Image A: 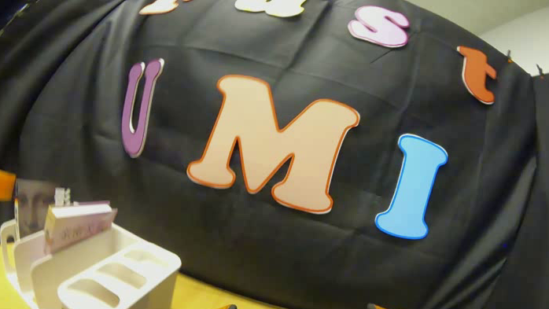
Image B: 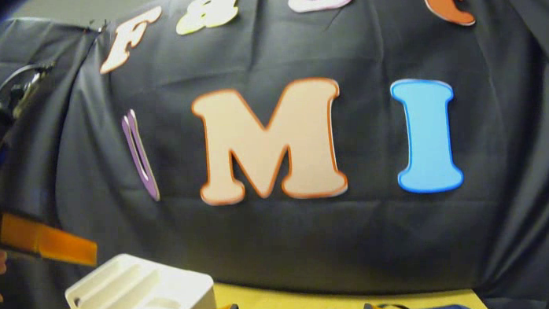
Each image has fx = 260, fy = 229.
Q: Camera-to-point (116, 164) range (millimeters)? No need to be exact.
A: 733 millimeters.
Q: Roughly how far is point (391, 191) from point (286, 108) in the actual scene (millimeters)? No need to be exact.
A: 316 millimeters.
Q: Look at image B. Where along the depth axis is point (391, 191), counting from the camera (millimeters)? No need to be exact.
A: 505 millimeters.
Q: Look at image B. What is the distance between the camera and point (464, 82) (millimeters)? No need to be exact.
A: 468 millimeters.
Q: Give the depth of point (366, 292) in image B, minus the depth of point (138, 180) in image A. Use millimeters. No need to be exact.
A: -121 millimeters.
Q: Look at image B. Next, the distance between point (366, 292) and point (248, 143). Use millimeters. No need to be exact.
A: 533 millimeters.
